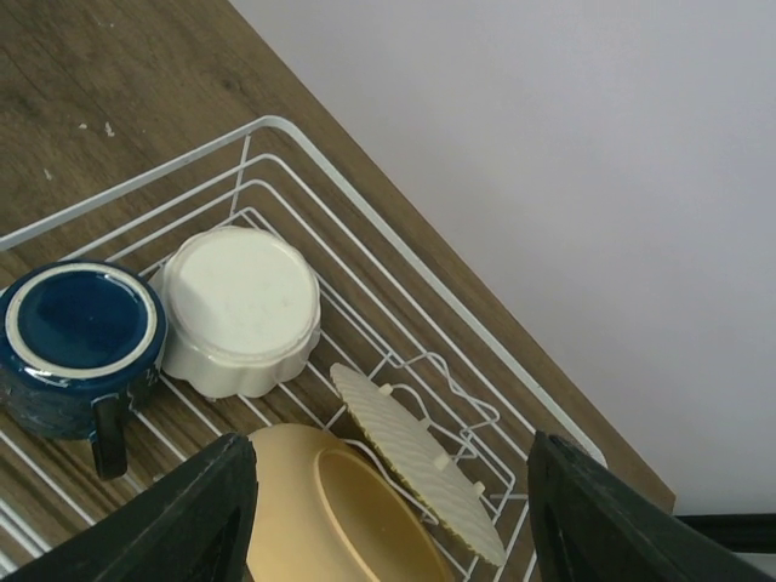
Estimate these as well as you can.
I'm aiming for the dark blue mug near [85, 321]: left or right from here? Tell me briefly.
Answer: That's left.
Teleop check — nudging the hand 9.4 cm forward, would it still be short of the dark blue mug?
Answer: Yes.
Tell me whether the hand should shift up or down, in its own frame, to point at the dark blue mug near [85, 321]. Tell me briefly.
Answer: It's down in the gripper's frame.
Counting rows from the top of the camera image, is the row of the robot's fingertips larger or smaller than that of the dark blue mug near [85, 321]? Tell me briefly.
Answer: The row number is larger for the robot's fingertips.
